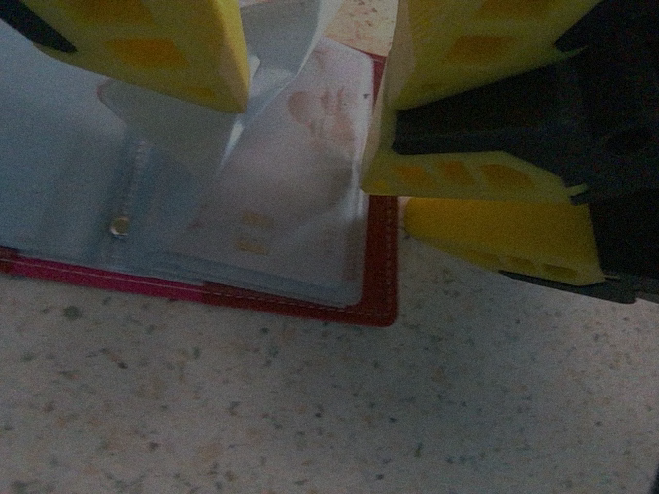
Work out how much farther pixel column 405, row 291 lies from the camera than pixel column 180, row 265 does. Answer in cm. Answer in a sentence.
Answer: With pixel column 180, row 265 set to zero depth, pixel column 405, row 291 sits at 3.4 cm.
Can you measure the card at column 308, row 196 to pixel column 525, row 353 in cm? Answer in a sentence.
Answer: Measured in 3D, the distance from the card at column 308, row 196 to pixel column 525, row 353 is 10.4 cm.
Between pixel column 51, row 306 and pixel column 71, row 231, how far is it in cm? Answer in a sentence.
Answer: Pixel column 71, row 231 and pixel column 51, row 306 sit about 1.9 cm from each other.
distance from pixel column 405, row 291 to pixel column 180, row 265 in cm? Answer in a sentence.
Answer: As the crow flies, pixel column 405, row 291 to pixel column 180, row 265 is 7.4 cm.
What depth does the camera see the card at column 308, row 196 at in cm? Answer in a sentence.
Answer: Along the camera's viewing axis, the card at column 308, row 196 is 12.1 cm out.
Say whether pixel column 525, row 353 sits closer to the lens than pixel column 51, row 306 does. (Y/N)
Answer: N
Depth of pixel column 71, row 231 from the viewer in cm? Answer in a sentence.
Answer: The distance between the camera and pixel column 71, row 231 comes out to 10.0 cm.
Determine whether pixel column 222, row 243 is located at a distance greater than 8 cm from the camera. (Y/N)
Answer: Y
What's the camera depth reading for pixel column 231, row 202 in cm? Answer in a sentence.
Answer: The estimated depth of pixel column 231, row 202 from the camera is 11.0 cm.
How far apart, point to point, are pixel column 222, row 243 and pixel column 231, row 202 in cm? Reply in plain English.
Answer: Straight-line distance, pixel column 222, row 243 to pixel column 231, row 202: 1.2 cm.
